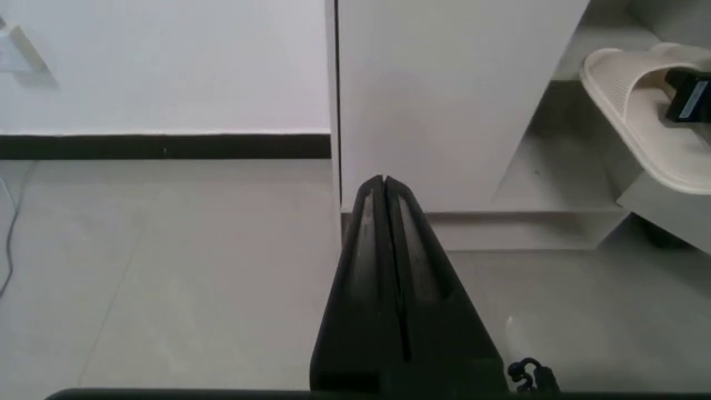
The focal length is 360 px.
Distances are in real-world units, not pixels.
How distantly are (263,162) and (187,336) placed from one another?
12.53 inches

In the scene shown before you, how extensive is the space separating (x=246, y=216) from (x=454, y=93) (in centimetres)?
40.0

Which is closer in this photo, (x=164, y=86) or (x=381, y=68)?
(x=381, y=68)

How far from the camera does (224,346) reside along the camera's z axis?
1.596ft

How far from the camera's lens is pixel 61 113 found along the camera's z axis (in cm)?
59.9

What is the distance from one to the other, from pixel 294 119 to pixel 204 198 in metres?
0.206

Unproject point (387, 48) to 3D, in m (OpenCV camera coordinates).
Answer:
(0.031, -0.132, 0.301)

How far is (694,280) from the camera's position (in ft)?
1.840

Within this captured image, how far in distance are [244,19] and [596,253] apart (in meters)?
0.652

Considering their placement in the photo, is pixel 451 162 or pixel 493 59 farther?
pixel 451 162

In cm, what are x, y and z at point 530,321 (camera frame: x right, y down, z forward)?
(26.2, 16.9, 51.8)

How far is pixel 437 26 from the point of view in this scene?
0.288 metres

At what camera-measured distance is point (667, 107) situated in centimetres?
29.4

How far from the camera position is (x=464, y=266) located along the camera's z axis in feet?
1.855

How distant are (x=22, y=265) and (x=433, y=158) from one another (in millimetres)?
631

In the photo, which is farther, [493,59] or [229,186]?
[229,186]

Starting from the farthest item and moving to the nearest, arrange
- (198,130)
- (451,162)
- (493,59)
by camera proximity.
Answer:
(198,130)
(451,162)
(493,59)

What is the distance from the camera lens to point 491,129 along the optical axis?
371 millimetres

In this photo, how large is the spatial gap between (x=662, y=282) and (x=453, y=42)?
0.548 meters

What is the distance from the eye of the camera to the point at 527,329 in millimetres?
512

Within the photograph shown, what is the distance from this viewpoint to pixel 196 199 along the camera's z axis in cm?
62.0

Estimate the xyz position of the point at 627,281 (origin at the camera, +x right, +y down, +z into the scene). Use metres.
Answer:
(0.437, 0.120, 0.557)

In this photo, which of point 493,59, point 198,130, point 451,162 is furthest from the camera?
point 198,130
